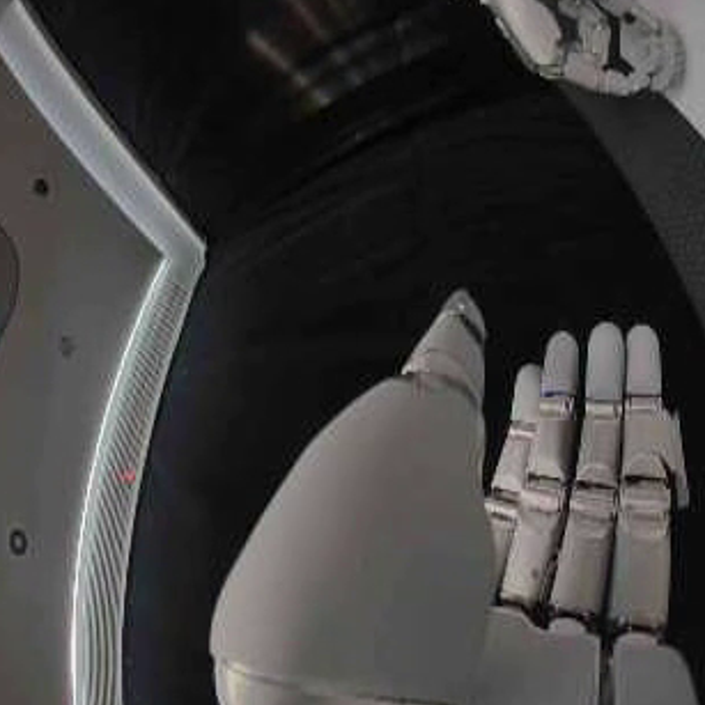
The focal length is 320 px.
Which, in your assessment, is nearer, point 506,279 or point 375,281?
point 506,279

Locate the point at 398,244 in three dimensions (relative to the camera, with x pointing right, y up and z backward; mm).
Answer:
(111, 224, -801)

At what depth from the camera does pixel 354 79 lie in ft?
3.57

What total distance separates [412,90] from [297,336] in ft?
2.75

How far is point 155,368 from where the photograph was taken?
1494 millimetres

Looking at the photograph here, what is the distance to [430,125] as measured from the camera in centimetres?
99.3

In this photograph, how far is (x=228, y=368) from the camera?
108.9 cm

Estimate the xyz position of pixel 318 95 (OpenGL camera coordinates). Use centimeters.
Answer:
(-18.0, 83.1, -116.4)

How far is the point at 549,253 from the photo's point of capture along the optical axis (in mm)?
527

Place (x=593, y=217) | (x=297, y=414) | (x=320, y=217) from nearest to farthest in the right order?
1. (x=593, y=217)
2. (x=297, y=414)
3. (x=320, y=217)

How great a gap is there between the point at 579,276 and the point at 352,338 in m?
0.50

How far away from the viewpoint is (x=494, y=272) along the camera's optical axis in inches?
23.17

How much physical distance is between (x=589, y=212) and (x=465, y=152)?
0.41 m

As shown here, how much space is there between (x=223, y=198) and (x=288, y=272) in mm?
894

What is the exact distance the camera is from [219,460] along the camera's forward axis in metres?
0.92

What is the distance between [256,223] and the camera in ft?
5.01

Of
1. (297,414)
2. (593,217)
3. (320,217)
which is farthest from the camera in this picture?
(320,217)

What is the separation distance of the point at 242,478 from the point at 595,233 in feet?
3.15

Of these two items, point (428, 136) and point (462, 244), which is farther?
point (428, 136)

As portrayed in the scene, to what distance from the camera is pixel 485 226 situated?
2.151 feet

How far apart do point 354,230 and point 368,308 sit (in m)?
0.28

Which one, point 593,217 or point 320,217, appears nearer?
point 593,217

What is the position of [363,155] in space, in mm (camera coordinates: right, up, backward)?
(18, 609, -1158)
